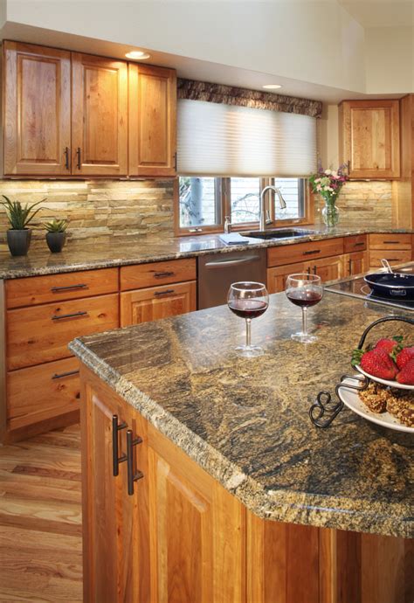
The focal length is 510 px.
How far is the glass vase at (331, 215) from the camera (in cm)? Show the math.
Endpoints: (329, 199), (329, 227)
True span ≈ 27.5 cm
Span in pixels = 227 - 199 = 28 px
Distance from the camera = focal length * true span / span in pixels = 510 * 27.5 / 28 = 500.9 cm
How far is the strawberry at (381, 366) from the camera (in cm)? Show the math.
Endpoints: (360, 365), (396, 365)
True span ≈ 6.5 cm
Span in pixels = 396 - 360 = 36 px
Distance from the camera = focal length * true span / span in pixels = 510 * 6.5 / 36 = 92.1 cm
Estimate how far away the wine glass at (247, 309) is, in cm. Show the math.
Endpoints: (248, 281), (248, 356)
True span ≈ 19.8 cm
Span in pixels = 356 - 281 = 75 px
Distance from the camera = focal length * true span / span in pixels = 510 * 19.8 / 75 = 134.6 cm
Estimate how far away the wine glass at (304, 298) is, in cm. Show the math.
Endpoints: (304, 273), (304, 343)
True span ≈ 19.9 cm
Span in pixels = 343 - 273 = 70 px
Distance from the camera = focal length * true span / span in pixels = 510 * 19.9 / 70 = 145.0 cm
